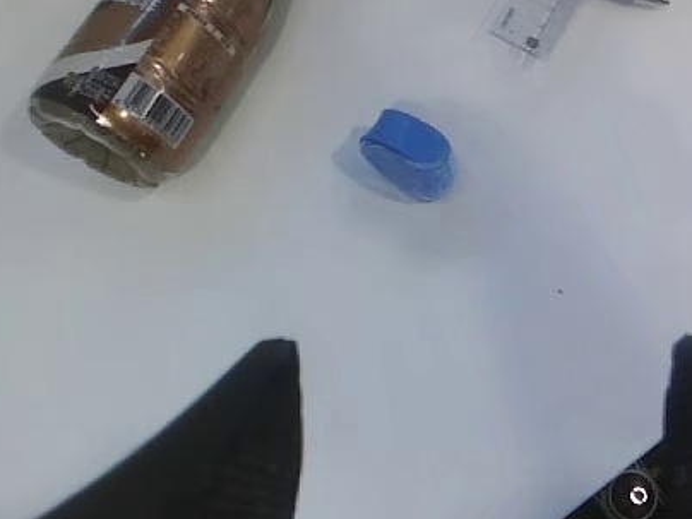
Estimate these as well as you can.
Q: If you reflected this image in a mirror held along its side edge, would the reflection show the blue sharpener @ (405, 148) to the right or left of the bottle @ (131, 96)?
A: left
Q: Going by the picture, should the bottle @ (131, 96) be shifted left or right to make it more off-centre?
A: left
